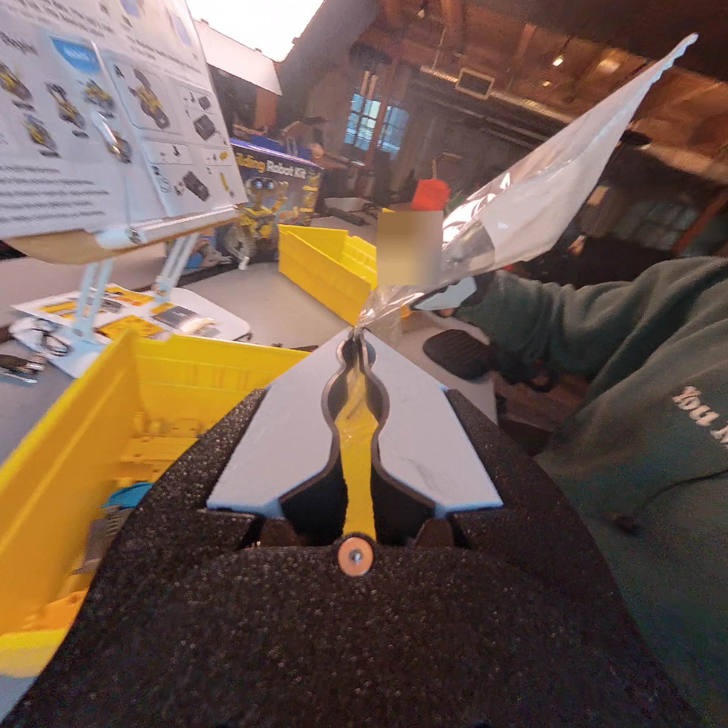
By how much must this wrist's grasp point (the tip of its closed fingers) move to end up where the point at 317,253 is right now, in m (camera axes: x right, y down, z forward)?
(-0.090, -0.203, 0.447)

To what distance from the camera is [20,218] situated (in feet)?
0.65

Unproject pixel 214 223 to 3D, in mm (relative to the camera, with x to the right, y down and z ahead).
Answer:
(-178, -167, 364)

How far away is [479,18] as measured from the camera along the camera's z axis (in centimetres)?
433.8

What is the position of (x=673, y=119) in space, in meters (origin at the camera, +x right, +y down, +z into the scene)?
(4.561, -3.596, 4.494)

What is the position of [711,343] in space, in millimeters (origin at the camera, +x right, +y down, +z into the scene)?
(312, -18, 273)

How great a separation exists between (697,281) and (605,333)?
10.8 cm

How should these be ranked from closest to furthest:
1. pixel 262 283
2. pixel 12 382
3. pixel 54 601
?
pixel 54 601 < pixel 12 382 < pixel 262 283

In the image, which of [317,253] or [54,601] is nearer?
[54,601]

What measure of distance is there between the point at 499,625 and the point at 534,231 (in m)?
0.12

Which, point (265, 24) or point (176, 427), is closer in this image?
point (176, 427)

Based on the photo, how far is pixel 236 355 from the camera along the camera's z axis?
29.2 cm

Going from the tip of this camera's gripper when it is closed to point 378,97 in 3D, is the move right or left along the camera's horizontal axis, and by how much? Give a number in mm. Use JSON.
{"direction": "right", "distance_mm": 226}

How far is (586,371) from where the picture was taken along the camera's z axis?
1.533 ft

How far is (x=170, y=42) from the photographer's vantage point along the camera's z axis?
0.33 m

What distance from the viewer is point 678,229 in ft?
15.64

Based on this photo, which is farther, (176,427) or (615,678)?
(176,427)

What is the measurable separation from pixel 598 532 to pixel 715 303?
0.848 ft

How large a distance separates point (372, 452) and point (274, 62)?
0.91 m

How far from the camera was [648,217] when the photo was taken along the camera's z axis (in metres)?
4.78

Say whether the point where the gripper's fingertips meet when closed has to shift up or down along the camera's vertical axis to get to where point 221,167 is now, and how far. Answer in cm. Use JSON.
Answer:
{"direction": "up", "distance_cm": 24.6}

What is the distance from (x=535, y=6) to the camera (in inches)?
106.49

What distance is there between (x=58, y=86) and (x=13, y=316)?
0.927ft

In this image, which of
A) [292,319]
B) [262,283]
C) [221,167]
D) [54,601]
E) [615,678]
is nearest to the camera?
[615,678]

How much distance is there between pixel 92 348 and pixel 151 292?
0.526ft

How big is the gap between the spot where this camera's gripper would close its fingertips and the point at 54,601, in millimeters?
246

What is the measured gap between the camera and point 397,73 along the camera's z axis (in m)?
4.87
